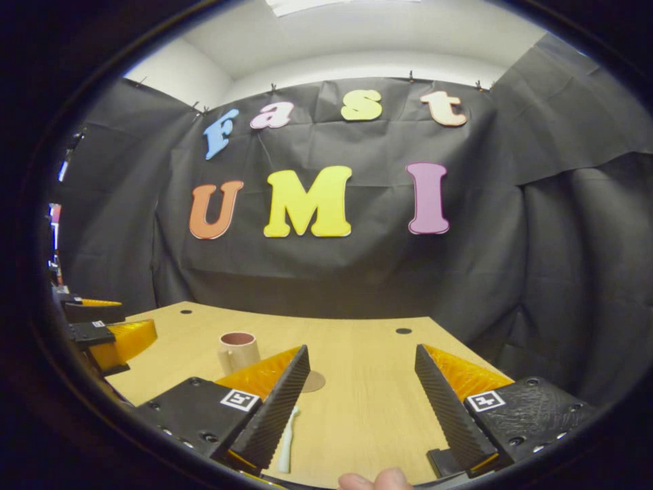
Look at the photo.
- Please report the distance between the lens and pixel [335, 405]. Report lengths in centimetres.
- About 28.1cm.
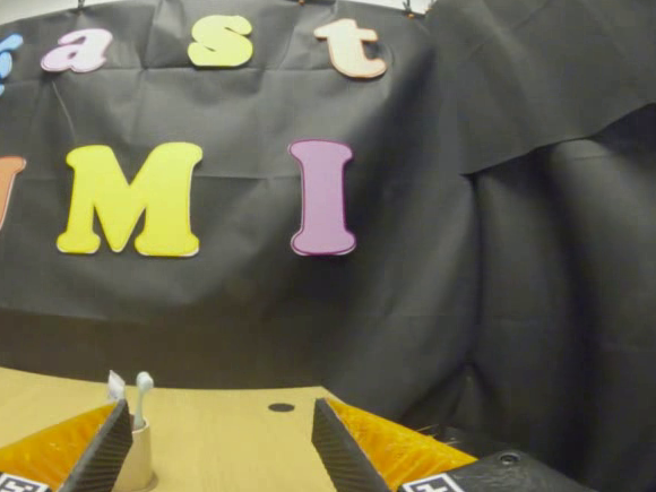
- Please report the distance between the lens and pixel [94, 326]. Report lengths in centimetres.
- About 67.6cm.
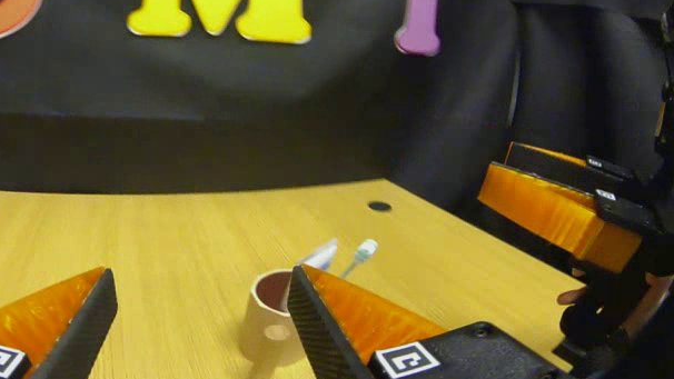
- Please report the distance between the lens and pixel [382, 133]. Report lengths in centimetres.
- About 83.4cm.
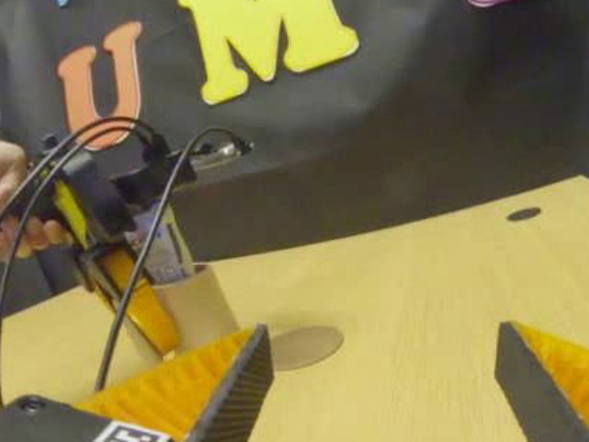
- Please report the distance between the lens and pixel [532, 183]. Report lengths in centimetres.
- About 71.0cm.
